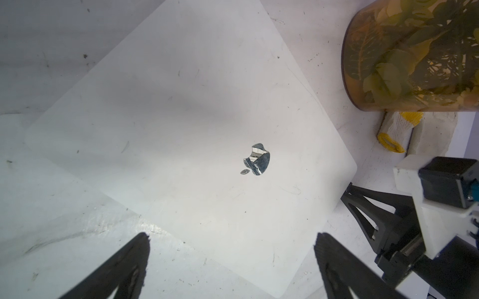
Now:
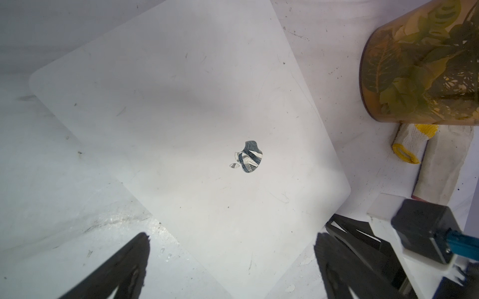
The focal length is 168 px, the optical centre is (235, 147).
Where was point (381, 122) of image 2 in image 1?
[365, 112]
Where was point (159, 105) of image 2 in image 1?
[107, 102]
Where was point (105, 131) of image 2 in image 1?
[39, 136]
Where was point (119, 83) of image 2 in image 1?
[53, 77]
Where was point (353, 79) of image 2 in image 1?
[335, 66]
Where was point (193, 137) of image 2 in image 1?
[152, 137]
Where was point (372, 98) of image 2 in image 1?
[355, 86]
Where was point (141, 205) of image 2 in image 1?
[94, 218]
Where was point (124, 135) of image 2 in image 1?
[64, 138]
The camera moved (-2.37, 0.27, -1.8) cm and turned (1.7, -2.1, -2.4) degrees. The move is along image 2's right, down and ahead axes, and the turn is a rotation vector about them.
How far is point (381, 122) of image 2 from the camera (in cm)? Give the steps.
Same point in image 1: (365, 112)
Lens distortion: small
Corrected for the turn = (365, 112) rotated by (-1.7, 2.1, 2.4) degrees = (376, 122)
Disparity in x = 376 − 381 = -5 px, too small to triangulate
Depth by eye ≈ 28.5 cm
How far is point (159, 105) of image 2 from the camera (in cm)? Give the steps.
Same point in image 1: (107, 102)
Lens distortion: small
Corrected for the turn = (107, 102) rotated by (-1.7, 2.1, 2.4) degrees = (119, 103)
Disparity in x = 119 − 159 = -40 px
Pixels from centre = 119 − 235 = -116 px
Depth = (focal length × move right − pixels from centre × move ahead) / disparity = (168 × (-2.37) − (-116) × (-1.8)) / (-40) = (-398.16 − 208.8) / (-40) = -606.96 / (-40) = 15.2 cm
